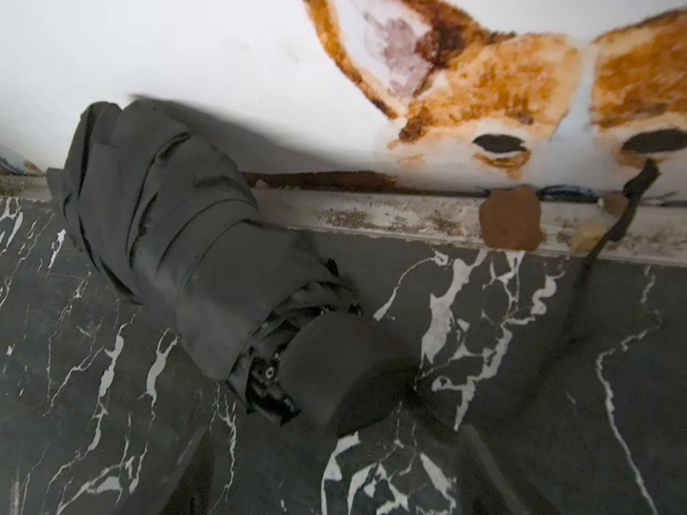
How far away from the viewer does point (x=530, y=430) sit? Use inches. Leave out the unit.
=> 5.2
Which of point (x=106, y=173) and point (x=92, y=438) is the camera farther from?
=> point (x=92, y=438)
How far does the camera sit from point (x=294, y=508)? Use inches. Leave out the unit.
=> 6.0
